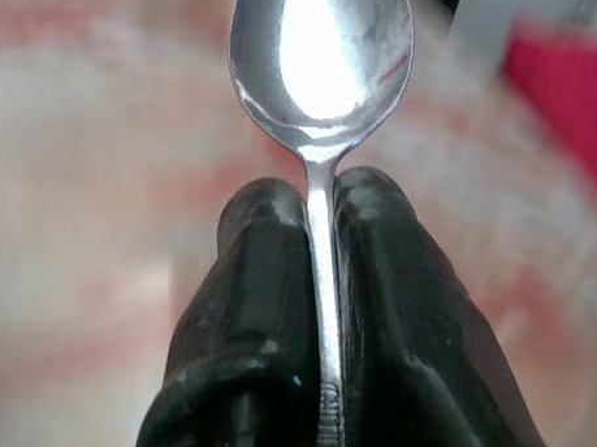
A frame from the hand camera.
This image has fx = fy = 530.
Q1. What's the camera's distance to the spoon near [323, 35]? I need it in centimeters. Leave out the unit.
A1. 11.1

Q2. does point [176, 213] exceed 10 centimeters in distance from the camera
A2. yes

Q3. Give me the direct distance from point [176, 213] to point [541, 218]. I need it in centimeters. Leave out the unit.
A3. 16.6

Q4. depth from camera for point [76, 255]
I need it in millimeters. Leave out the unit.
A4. 188

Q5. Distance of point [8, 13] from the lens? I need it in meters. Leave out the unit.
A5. 0.315

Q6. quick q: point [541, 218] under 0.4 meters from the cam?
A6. yes

